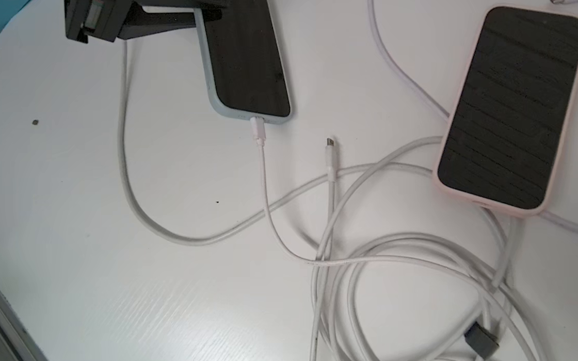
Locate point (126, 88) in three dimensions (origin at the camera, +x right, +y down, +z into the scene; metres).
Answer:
(-0.169, -0.088, 0.393)

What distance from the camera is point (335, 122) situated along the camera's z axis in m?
0.307

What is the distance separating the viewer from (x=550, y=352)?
0.209 meters

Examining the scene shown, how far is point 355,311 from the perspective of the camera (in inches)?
10.03

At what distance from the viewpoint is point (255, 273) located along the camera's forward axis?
28.9 centimetres

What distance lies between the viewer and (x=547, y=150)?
23.5 centimetres

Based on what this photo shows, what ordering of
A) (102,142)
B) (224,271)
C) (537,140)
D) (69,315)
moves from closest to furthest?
(537,140) → (224,271) → (69,315) → (102,142)

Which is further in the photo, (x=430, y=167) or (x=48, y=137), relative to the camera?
(x=48, y=137)

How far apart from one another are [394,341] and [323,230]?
9.6cm

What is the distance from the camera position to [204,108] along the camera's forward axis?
0.355m

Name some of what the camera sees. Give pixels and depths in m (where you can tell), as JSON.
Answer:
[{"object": "white desk", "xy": [106, 314], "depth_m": 0.322}, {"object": "blue-cased phone", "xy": [248, 49], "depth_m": 0.320}, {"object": "pink-cased phone", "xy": [514, 111], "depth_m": 0.251}, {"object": "charging cable", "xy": [266, 193]}]

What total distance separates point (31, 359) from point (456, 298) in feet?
1.269

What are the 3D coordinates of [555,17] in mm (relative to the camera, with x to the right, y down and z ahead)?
(205, -116, 264)

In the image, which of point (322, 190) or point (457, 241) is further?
point (322, 190)

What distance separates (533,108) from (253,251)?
0.787 feet

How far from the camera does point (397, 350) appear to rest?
23.8cm

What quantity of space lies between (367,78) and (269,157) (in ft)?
0.353

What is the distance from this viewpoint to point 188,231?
0.320 m
